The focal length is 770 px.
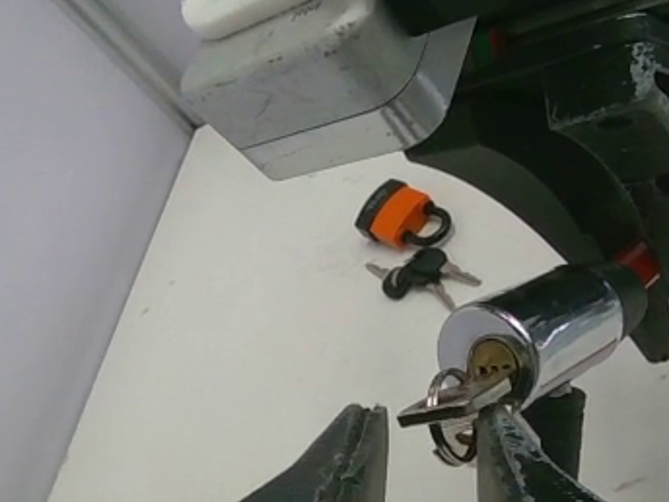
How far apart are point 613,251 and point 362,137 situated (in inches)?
4.31

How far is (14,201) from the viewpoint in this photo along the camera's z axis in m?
0.715

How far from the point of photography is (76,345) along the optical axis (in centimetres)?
71.4

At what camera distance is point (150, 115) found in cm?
88.1

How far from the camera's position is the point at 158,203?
85.2cm

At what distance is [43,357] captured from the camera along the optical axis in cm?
68.6

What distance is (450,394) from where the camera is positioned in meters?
0.147

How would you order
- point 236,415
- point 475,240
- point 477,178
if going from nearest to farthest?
1. point 477,178
2. point 475,240
3. point 236,415

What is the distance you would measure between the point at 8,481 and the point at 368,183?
0.372 meters

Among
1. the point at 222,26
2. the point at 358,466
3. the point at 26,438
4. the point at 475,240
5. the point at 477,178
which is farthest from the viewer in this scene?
the point at 26,438

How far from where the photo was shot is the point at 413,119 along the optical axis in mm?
120

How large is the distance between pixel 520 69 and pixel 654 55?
0.089 feet

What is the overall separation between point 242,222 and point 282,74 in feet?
1.909

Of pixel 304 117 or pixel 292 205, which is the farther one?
pixel 292 205

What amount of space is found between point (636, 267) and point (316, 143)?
110mm

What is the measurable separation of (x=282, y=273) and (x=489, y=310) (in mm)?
465

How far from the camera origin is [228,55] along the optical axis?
0.416 feet

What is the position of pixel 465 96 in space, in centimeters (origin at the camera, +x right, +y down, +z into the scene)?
(2.9, -3.4, 17.0)

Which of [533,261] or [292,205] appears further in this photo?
[292,205]

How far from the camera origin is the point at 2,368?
0.654 meters

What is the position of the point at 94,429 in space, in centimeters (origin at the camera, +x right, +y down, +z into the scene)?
(-19.4, 14.6, 63.5)

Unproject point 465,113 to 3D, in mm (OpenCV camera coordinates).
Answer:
(29, -30, 170)

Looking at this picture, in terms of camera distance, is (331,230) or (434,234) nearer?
(434,234)
